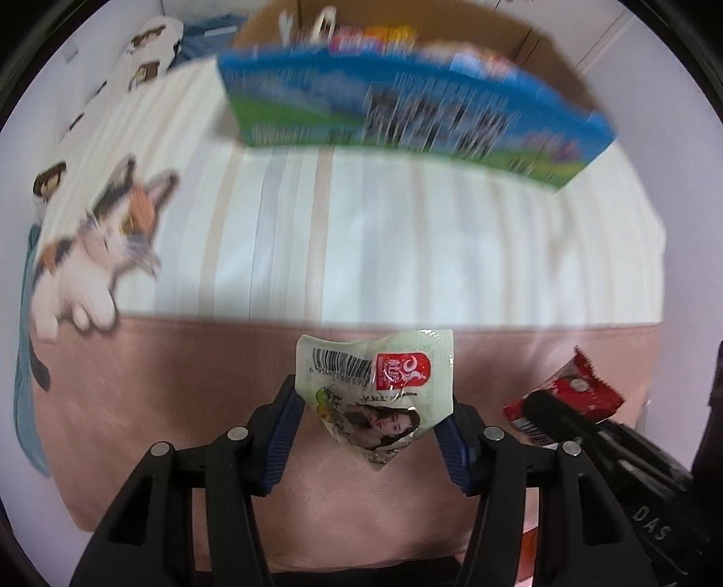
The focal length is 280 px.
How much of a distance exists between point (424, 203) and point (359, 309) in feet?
0.323

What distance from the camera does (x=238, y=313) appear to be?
0.177 meters

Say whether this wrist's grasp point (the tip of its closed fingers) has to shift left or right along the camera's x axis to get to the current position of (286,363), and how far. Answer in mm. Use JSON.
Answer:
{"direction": "left", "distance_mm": 52}

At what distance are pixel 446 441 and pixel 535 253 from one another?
0.198 m

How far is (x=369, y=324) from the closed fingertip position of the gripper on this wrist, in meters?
0.061

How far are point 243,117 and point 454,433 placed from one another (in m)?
0.241

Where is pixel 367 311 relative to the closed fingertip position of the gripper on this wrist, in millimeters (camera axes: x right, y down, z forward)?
(3, -32, 57)

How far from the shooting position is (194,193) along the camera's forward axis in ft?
0.584

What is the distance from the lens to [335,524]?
0.543 ft

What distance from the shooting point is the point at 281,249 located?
0.613 feet

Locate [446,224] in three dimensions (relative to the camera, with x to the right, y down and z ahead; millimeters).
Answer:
(64, -64, 202)

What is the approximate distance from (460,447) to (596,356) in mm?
236

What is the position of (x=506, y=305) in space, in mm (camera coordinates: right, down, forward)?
(113, -2, 199)

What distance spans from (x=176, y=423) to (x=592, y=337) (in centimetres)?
36.9

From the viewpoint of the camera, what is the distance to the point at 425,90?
0.143m

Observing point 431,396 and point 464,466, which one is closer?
point 464,466

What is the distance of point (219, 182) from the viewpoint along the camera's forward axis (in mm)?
185

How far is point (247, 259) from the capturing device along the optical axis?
7.17 inches

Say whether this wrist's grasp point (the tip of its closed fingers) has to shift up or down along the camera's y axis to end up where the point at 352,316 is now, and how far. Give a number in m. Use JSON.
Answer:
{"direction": "up", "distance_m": 0.029}

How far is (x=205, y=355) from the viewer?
0.171 metres

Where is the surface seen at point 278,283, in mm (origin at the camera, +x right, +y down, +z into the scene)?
(-59, -16, 183)

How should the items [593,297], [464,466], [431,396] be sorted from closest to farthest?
[464,466] → [431,396] → [593,297]

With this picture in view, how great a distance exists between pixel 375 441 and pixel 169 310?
0.168 m

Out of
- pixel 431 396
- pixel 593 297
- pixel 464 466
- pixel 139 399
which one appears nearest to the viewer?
pixel 464 466

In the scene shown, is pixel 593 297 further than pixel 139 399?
Yes

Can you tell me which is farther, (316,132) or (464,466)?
(316,132)

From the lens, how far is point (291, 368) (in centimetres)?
17.8
